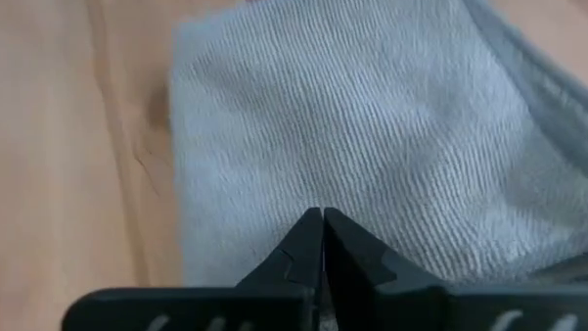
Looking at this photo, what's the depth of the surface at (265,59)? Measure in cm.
15.7 cm.

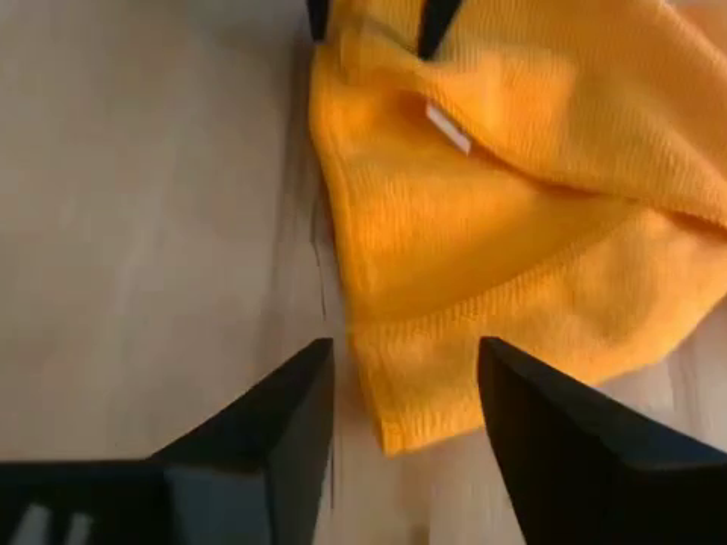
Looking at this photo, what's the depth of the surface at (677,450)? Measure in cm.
6.0 cm.

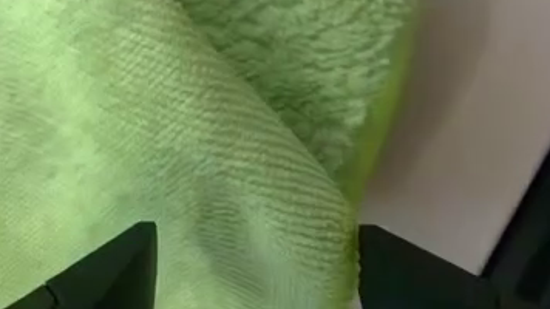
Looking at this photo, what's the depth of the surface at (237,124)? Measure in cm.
10.5 cm.

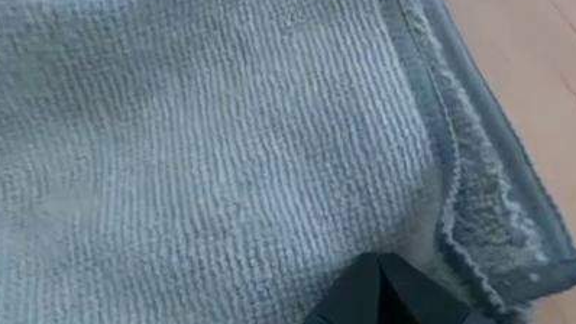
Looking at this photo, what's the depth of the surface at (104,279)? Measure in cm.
11.8 cm.

